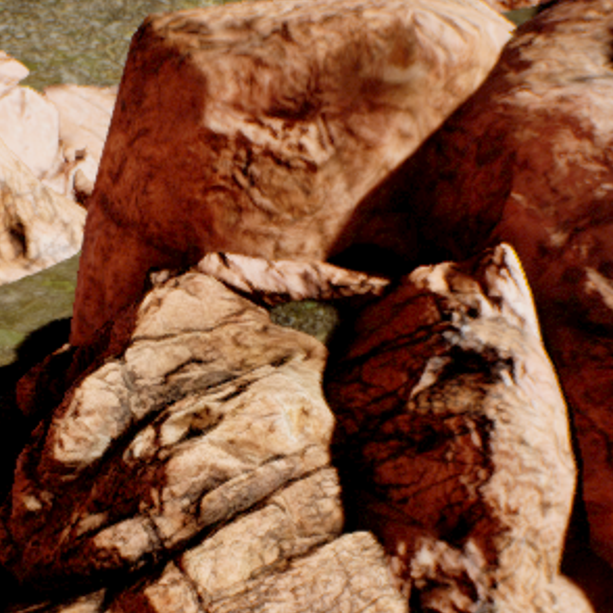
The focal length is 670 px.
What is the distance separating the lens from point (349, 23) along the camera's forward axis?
23.5 feet

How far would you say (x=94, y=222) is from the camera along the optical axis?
8.67m

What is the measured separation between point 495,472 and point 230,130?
4162 millimetres

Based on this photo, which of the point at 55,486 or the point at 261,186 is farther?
the point at 261,186

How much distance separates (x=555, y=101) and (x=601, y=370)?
101 inches

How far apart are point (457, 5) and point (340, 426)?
4.90 m

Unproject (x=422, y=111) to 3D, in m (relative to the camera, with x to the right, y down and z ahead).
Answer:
(1.08, -1.92, 7.57)

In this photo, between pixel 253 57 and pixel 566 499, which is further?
pixel 253 57

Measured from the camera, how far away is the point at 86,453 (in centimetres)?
542

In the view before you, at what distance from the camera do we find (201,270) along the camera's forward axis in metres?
7.23

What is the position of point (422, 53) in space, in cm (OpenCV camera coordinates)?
(102, -240, 730)

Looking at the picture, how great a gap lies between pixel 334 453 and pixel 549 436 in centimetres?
173

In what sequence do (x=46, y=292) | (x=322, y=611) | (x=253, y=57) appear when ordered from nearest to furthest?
(x=322, y=611)
(x=253, y=57)
(x=46, y=292)

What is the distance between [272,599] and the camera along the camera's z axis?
5161 mm

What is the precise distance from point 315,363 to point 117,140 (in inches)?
148

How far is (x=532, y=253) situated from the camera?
694cm

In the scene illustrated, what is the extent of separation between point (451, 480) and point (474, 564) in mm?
729

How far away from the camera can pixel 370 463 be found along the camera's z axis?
6.13 metres

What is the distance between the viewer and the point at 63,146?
91.2ft

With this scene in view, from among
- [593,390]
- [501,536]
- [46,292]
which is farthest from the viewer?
[46,292]

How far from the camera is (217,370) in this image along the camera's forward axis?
20.6ft

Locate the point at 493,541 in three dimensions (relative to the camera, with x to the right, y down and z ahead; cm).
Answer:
(149, 197, 570)
